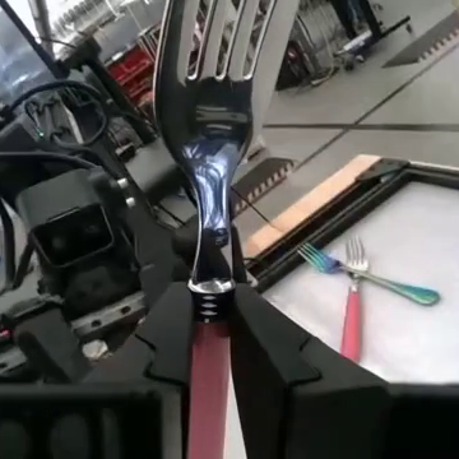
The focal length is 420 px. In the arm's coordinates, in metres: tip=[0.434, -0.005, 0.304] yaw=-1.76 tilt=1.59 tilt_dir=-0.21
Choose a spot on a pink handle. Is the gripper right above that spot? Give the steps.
Pink handle: at (207, 334)
Spot straight below the gripper: (210, 302)
Error right in the image ≈ -0.003 m
Error up in the image ≈ -0.011 m
Image right, in the arm's axes = (cos(yaw), sin(yaw)) = (cos(-1.76), sin(-1.76)) = (-0.188, -0.982)
Image up, in the arm's axes = (-sin(yaw), cos(yaw)) = (0.982, -0.188)
Move = error right · image right + error up · image up = -0.003 · (-0.188, -0.982) + (-0.011) · (0.982, -0.188) = (-0.010, 0.005) m
Target = tip + move = (0.434, -0.005) + (-0.010, 0.005) = (0.424, 0.000) m
Length of the move = √((-0.010)² + 0.005²) = 0.011 m
Lined up (within 0.02 m)? 0.011 < 0.02, so yes
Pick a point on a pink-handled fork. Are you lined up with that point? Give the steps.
Pink-handled fork: at (203, 88)
Spot straight below the gripper: (210, 302)
Error right in the image ≈ 0.029 m
Error up in the image ≈ 0.012 m
Image right, in the arm's axes = (cos(yaw), sin(yaw)) = (cos(-1.76), sin(-1.76)) = (-0.188, -0.982)
Image up, in the arm's axes = (-sin(yaw), cos(yaw)) = (0.982, -0.188)
Move = error right · image right + error up · image up = 0.029 · (-0.188, -0.982) + 0.012 · (0.982, -0.188) = (0.006, -0.031) m
Target = tip + move = (0.434, -0.005) + (0.006, -0.031) = (0.440, -0.036) m
Length of the move = √(0.006² + (-0.031)²) = 0.032 m
Lined up (within 0.02 m)? 0.032 ≥ 0.02, so no
